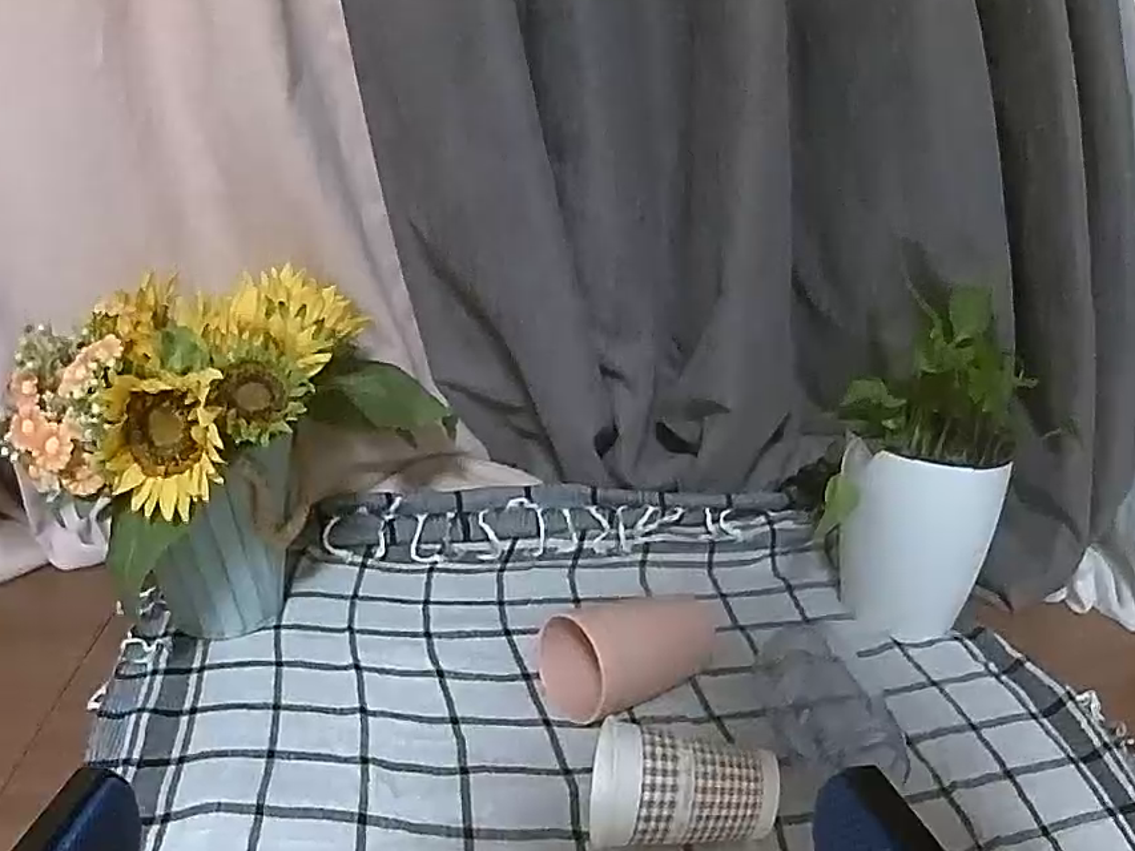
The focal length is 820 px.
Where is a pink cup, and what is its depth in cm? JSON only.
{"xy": [607, 657], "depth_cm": 49.0}
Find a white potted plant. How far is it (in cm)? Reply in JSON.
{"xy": [910, 507], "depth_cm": 53.8}
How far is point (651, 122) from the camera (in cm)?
59.4
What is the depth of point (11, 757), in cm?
48.7
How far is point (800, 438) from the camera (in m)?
0.74
